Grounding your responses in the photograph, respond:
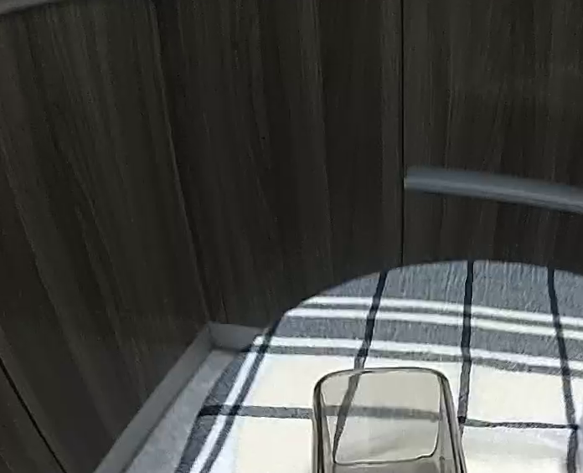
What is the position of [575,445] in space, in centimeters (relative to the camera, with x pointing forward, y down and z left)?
(21.7, 10.2, -14.4)

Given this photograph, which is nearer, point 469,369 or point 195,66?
point 469,369

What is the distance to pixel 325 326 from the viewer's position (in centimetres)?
33.0

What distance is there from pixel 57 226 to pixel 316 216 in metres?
0.396

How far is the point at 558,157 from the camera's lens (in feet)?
2.062

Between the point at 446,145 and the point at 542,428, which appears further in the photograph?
the point at 446,145

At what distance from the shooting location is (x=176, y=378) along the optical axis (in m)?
0.922

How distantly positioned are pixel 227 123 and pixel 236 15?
6.90 inches

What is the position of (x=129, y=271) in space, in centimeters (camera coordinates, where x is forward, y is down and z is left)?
(78.0, 4.6, 25.4)

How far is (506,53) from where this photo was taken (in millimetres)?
599

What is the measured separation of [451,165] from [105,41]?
1.710ft

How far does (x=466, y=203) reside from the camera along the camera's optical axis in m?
0.707

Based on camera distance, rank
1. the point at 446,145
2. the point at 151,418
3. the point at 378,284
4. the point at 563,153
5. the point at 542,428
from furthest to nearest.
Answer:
1. the point at 151,418
2. the point at 446,145
3. the point at 563,153
4. the point at 378,284
5. the point at 542,428

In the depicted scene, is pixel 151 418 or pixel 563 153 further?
pixel 151 418

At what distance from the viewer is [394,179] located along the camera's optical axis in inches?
29.18

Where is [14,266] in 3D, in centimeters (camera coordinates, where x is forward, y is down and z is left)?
(56.9, 1.9, 34.1)

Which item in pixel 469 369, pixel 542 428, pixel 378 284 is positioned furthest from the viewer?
pixel 378 284

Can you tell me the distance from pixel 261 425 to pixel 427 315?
0.138 m

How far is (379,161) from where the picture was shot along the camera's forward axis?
2.426ft

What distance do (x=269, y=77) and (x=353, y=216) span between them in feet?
0.825

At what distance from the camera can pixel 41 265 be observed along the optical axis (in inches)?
24.03

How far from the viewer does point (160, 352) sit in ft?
2.859

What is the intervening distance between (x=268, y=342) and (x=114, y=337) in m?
0.511
